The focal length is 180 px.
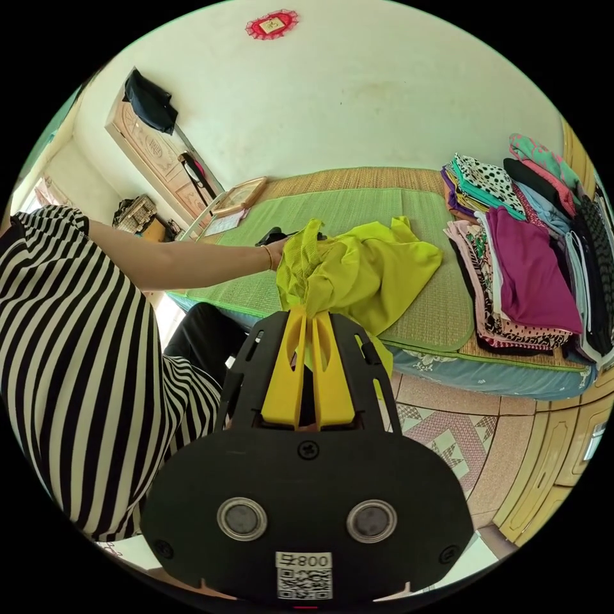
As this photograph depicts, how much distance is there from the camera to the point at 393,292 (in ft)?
1.06

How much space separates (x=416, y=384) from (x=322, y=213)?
0.73 metres

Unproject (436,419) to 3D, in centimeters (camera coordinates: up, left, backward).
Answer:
(-41.4, -49.4, -50.3)

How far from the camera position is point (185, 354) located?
424 mm

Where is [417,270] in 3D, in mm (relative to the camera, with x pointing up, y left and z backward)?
(85, -237, -335)

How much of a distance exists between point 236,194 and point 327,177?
1.839 feet

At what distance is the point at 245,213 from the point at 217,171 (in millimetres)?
545

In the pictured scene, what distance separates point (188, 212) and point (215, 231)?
1142 mm

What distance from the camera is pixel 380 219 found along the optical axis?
47.1 centimetres

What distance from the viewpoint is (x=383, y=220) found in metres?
0.47

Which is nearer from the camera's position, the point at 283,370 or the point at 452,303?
the point at 283,370

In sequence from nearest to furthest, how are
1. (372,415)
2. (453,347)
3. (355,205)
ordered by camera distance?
(372,415), (453,347), (355,205)

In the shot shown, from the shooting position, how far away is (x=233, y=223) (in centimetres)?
76.6

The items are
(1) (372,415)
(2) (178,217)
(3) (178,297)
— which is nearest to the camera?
(1) (372,415)

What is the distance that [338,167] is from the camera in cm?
70.1

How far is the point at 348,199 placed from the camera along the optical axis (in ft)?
1.86

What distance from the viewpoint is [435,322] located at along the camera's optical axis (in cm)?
30.0

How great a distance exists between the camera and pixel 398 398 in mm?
601

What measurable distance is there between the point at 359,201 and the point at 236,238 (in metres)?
0.51

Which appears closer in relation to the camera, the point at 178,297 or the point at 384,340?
the point at 384,340

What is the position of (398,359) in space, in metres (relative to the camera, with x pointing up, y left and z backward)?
(-0.098, -0.182, -0.326)

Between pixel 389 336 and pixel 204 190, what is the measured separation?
1.42 m

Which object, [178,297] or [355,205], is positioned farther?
[178,297]
